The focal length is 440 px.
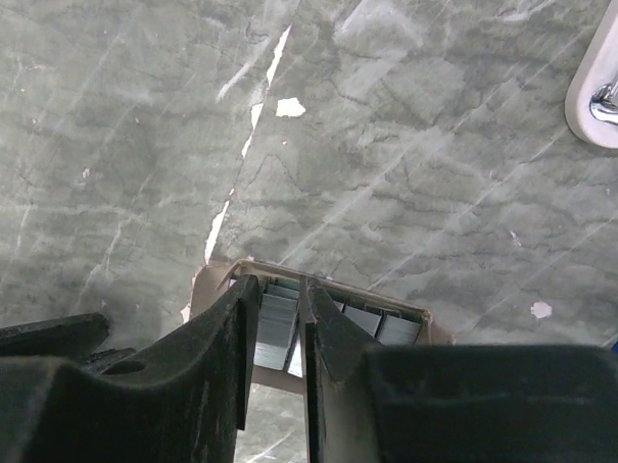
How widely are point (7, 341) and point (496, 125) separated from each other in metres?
0.165

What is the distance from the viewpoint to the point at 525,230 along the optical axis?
0.149 meters

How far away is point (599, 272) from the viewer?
15.3cm

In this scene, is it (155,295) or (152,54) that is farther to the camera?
(155,295)

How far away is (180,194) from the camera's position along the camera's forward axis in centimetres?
15.0

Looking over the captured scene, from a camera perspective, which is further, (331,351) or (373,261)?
(373,261)

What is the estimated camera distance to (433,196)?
0.146 m

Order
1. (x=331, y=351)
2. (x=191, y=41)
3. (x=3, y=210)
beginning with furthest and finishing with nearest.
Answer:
(x=3, y=210) → (x=191, y=41) → (x=331, y=351)

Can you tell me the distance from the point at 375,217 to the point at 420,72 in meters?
0.047

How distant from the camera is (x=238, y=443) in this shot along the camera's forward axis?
0.187m

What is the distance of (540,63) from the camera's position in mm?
131

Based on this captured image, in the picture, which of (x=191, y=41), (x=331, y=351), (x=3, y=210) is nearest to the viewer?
(x=331, y=351)

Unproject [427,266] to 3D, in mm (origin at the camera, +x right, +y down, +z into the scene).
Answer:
(41, 12, 155)

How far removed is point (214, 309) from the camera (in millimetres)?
111

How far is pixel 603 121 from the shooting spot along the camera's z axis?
128mm

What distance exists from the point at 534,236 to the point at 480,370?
13.1 cm

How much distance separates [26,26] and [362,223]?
12.3 centimetres

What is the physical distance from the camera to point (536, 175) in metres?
0.142

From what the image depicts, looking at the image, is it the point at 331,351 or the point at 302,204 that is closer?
the point at 331,351

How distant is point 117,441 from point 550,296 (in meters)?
0.154

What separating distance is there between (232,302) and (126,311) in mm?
73

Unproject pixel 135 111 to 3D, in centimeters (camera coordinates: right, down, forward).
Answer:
(-5.6, -3.9, 14.1)

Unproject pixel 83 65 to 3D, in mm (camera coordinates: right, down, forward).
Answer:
(-71, -52, 136)
